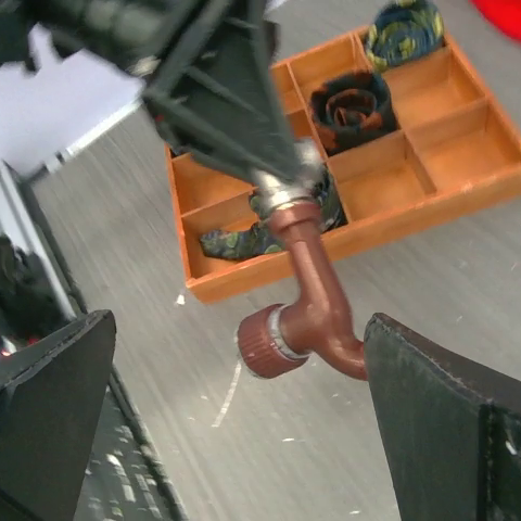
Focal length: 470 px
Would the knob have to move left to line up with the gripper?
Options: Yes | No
Yes
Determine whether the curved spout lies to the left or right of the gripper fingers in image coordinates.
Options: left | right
right
